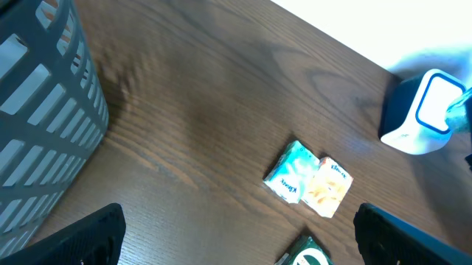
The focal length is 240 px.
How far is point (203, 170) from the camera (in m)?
0.332
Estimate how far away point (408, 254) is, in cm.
6.3
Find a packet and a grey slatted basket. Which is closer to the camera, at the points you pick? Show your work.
Packet: pixel (292, 173), depth ≈ 33.0 cm
Grey slatted basket: pixel (53, 104), depth ≈ 18.4 cm
Compare the depths: 18.4 < 33.0
Closer: grey slatted basket
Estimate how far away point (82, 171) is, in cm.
29.4
